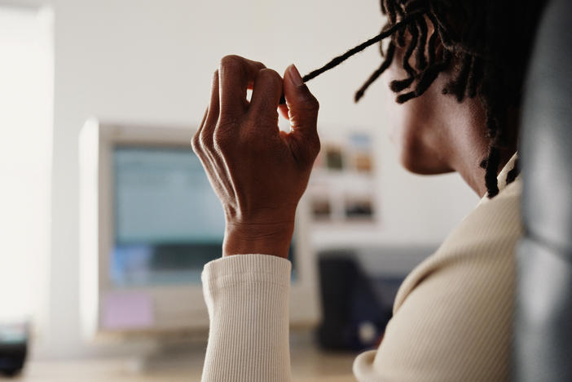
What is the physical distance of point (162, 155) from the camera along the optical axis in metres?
1.27

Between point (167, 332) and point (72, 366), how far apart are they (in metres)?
0.25

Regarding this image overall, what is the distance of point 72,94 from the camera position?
1.44 metres

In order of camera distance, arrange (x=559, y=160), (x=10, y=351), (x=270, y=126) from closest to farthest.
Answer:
(x=559, y=160) < (x=270, y=126) < (x=10, y=351)

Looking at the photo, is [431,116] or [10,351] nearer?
[431,116]

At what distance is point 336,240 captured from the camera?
162 centimetres

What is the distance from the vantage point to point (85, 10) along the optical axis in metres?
1.47

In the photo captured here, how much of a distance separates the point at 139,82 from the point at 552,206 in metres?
1.35

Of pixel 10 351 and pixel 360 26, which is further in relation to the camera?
pixel 360 26

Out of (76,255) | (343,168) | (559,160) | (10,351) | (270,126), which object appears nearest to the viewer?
(559,160)

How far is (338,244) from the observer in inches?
63.2

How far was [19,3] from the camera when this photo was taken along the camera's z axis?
1.46m

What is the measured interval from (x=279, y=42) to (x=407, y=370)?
3.91 feet

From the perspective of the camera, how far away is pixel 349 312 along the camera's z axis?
1378 millimetres

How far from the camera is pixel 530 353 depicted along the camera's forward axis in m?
0.28

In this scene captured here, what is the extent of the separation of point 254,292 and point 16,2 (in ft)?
4.11

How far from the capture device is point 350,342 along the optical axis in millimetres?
1336

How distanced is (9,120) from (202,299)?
0.69m

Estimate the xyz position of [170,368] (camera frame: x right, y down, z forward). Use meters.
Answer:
(-0.23, 0.35, 1.14)

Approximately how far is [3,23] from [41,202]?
46 cm

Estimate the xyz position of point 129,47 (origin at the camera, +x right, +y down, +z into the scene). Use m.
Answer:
(-0.40, -0.37, 1.49)

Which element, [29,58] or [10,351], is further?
[29,58]

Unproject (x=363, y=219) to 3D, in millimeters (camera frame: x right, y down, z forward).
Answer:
(224, 83, 1667)
